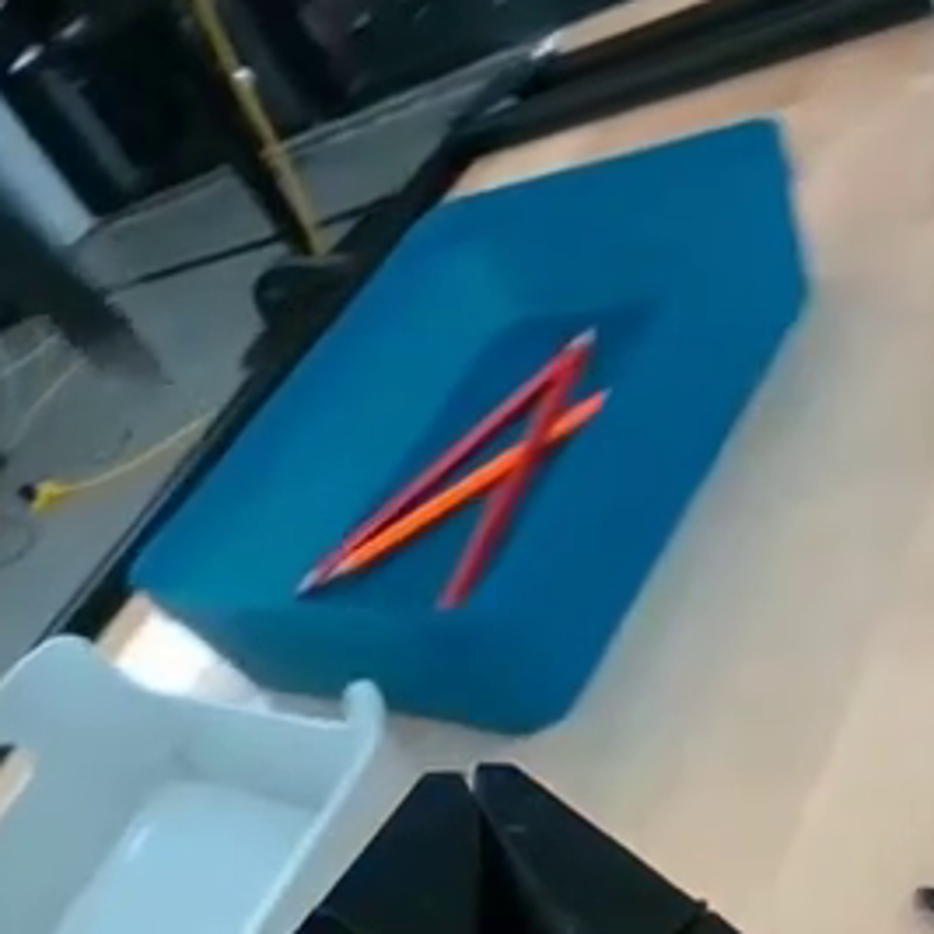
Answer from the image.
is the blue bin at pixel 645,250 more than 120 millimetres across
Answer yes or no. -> yes
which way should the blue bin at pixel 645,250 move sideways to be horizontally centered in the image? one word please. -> left
